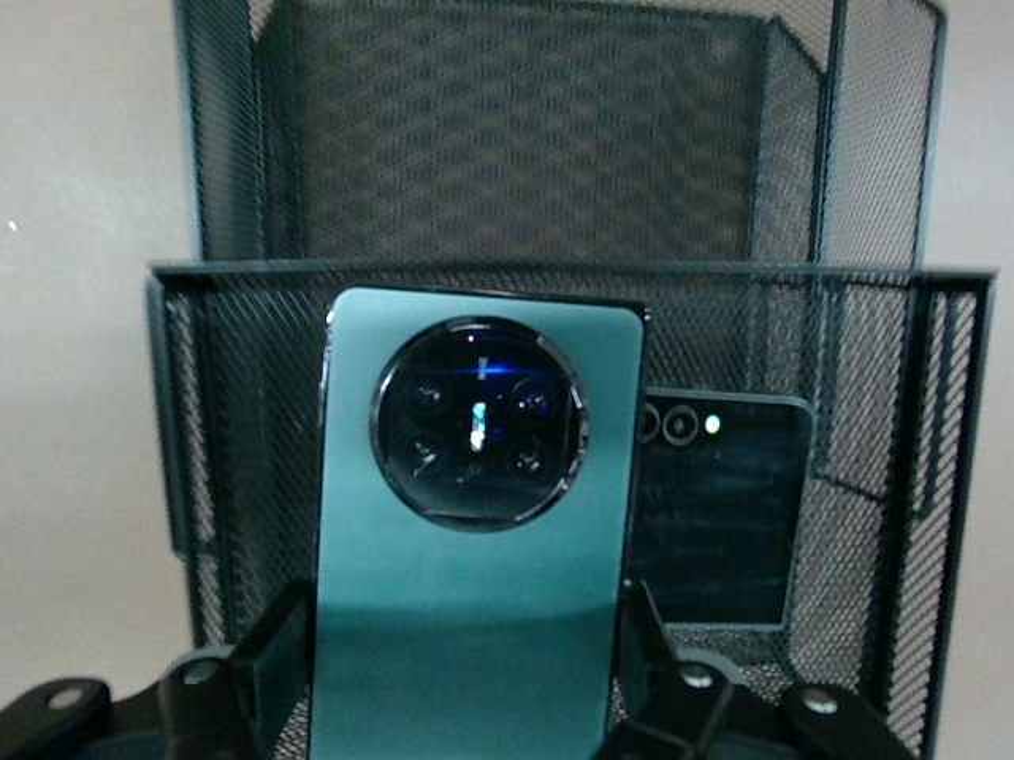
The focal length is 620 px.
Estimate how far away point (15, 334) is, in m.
0.295
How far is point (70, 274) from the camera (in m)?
0.294
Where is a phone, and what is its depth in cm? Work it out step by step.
Position in the image: (480, 423)
Endpoints: (321, 521), (625, 536)
Apparent span = √((625 - 321)² + (536 - 521)²) = 304 px
True span ≈ 6.8 cm
Distance from the camera = focal length × true span / apparent span = 620 × 6.8 / 304 = 13.9 cm
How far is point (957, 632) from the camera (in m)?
0.387
